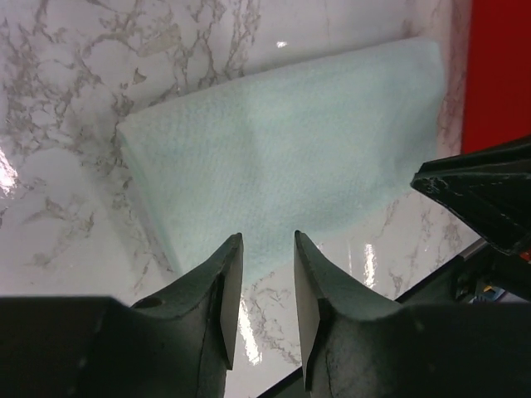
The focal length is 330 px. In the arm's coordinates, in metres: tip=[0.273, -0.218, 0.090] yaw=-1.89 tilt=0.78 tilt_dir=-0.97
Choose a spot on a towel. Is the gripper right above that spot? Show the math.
Towel: pixel (304, 147)
Going straight down, the gripper lands at: (218, 208)
Offset right in the image ≈ 0.063 m
Offset up in the image ≈ 0.031 m
Image right, in the arm's axes = (cos(yaw), sin(yaw)) = (cos(-1.89), sin(-1.89)) = (-0.314, -0.949)
Image up, in the arm's axes = (-sin(yaw), cos(yaw)) = (0.949, -0.314)
Move = offset right × image right + offset up × image up = 0.063 × (-0.314, -0.949) + 0.031 × (0.949, -0.314) = (0.010, -0.070) m
Target = tip + move = (0.273, -0.218) + (0.010, -0.070) = (0.283, -0.288) m
Distance to move = √(0.010² + (-0.070)²) = 0.071 m
Lined up (within 0.02 m)? 0.071 ≥ 0.02, so no
